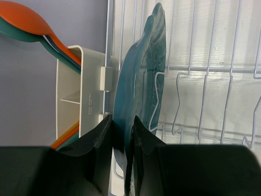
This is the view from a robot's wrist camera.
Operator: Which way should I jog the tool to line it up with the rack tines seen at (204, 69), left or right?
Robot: right
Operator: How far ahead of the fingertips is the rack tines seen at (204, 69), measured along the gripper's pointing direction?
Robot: approx. 0.128 m
